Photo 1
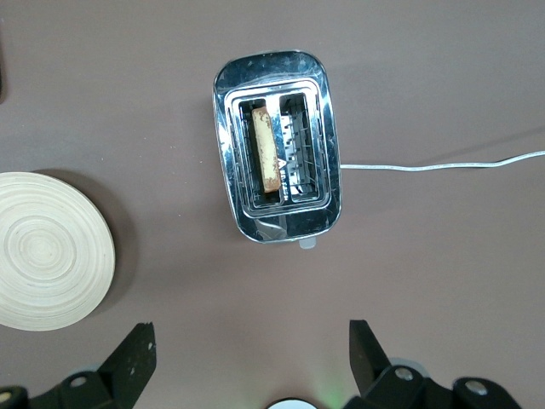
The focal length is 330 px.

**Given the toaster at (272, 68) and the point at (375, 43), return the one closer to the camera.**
toaster at (272, 68)

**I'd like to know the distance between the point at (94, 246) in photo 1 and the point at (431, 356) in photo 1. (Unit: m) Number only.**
0.711

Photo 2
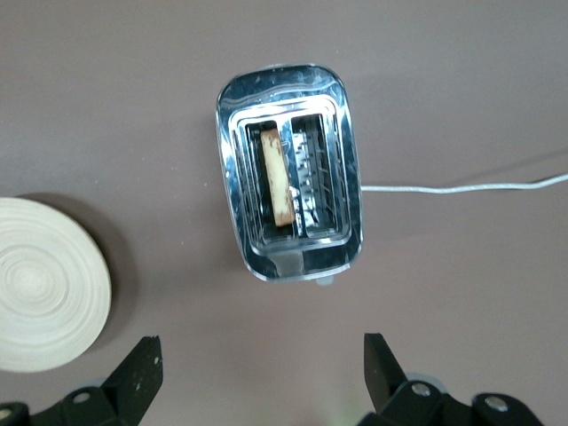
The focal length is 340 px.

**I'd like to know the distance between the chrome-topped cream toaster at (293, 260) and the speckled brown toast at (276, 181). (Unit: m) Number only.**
0.100

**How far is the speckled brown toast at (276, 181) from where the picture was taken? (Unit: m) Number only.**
0.371

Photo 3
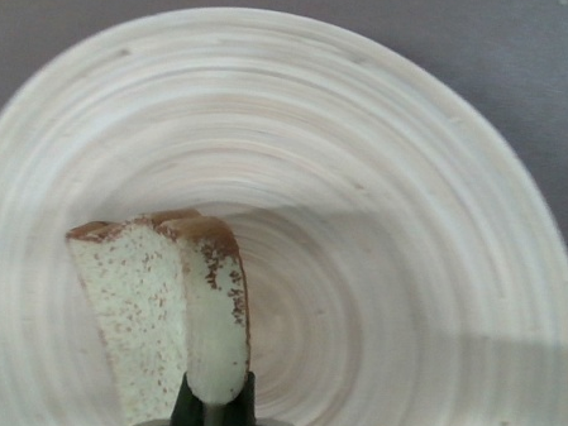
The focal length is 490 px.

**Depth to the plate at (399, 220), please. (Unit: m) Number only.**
0.210

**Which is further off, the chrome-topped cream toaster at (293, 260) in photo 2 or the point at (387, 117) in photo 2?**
point at (387, 117) in photo 2

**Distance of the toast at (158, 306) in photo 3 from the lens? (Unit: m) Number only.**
0.179

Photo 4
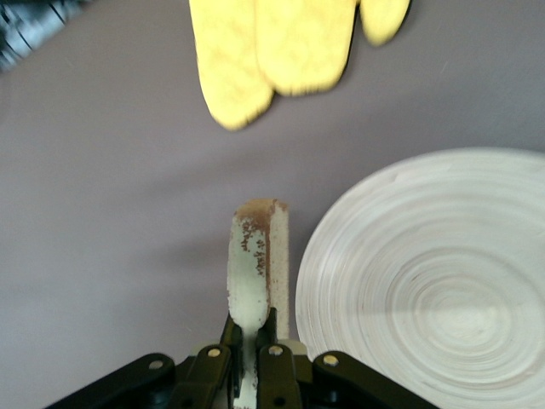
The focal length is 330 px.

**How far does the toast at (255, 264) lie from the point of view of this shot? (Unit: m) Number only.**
0.129

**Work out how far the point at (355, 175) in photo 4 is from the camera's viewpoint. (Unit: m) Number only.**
0.343

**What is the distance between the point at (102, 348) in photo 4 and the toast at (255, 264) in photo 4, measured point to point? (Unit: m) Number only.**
0.550

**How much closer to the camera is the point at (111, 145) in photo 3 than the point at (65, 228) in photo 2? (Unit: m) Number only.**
0.312

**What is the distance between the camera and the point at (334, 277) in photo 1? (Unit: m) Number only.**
0.653

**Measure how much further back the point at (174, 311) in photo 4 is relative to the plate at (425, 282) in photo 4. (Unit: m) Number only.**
0.162

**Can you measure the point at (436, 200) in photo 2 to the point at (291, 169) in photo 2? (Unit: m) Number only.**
0.312

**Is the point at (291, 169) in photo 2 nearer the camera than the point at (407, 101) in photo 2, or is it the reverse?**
point at (291, 169) in photo 2

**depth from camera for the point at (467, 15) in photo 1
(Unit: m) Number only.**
0.568

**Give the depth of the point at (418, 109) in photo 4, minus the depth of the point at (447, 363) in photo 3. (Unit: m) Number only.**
0.100

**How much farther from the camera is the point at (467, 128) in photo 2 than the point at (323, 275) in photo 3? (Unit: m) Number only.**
0.329

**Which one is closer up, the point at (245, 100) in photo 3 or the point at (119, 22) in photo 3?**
point at (245, 100) in photo 3

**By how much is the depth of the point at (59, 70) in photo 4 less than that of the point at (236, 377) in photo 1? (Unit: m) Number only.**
0.146

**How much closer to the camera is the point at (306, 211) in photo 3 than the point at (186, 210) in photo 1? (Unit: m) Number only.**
0.397

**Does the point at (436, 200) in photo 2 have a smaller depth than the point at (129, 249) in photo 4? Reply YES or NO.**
NO.

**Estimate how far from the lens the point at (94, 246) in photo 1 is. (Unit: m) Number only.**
0.602

